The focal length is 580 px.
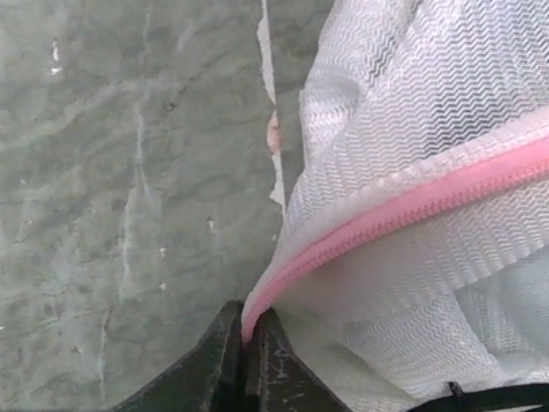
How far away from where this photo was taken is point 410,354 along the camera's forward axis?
13.9cm

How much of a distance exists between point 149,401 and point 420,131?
2.61 inches

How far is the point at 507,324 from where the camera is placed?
0.145 meters

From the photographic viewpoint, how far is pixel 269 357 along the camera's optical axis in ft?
0.333

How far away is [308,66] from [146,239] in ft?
0.193

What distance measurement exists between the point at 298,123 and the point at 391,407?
79mm

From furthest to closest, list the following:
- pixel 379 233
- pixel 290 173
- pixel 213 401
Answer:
pixel 290 173 → pixel 379 233 → pixel 213 401

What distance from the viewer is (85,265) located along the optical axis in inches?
5.40

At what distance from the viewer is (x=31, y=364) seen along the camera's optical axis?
136 mm

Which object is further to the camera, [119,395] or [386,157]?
[119,395]

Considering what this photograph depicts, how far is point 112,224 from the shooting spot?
0.138m

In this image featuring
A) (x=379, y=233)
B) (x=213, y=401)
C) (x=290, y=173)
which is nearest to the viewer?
(x=213, y=401)

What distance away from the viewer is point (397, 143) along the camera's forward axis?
0.108 metres

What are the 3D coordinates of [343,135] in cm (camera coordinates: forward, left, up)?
(11.2, -1.3, 1.3)

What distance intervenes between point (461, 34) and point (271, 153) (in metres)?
0.057

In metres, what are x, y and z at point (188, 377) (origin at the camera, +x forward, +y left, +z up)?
(0.092, 0.014, -0.028)

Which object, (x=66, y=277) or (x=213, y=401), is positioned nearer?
(x=213, y=401)

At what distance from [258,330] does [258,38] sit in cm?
7.0

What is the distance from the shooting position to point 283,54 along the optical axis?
0.480ft

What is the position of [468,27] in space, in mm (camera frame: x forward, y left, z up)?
(108, -35, 32)

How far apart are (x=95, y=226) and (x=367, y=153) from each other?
0.220ft

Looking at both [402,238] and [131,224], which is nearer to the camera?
[402,238]

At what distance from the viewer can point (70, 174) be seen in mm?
134
